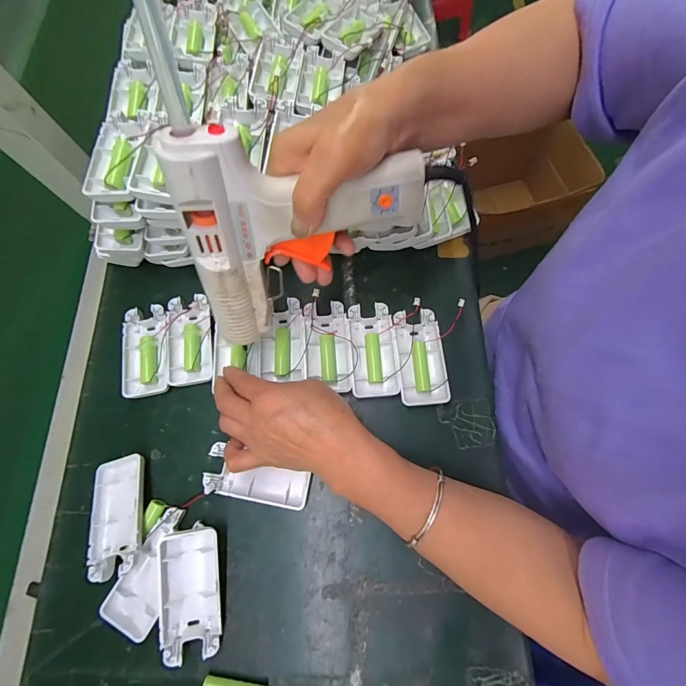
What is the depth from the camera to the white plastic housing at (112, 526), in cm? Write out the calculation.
Edge pixels: (120, 458), (109, 580)
Actual size parallel to the image plane: about 10.8 cm
Size in pixels = sqrt((120 - 109)^2 + (580 - 458)^2) = 122 px
Focal length: about 360 px
Depth = focal length * actual size / size in pixels = 360 * 10.8 / 122 = 31.9 cm
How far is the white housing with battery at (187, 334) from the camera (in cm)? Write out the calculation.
Edge pixels: (194, 295), (196, 384)
Actual size parallel to the image plane: about 9.3 cm
Size in pixels = sqrt((196 - 194)^2 + (384 - 295)^2) = 89 px
Depth = focal length * actual size / size in pixels = 360 * 9.3 / 89 = 37.6 cm
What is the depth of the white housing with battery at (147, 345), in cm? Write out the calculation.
Edge pixels: (151, 305), (150, 396)
Actual size parallel to the image plane: about 9.2 cm
Size in pixels = sqrt((151 - 150)^2 + (396 - 305)^2) = 91 px
Depth = focal length * actual size / size in pixels = 360 * 9.2 / 91 = 36.4 cm
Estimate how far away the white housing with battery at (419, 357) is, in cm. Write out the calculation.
Edge pixels: (420, 308), (429, 405)
Actual size parallel to the image plane: about 9.4 cm
Size in pixels = sqrt((429 - 420)^2 + (405 - 308)^2) = 97 px
Depth = focal length * actual size / size in pixels = 360 * 9.4 / 97 = 34.9 cm
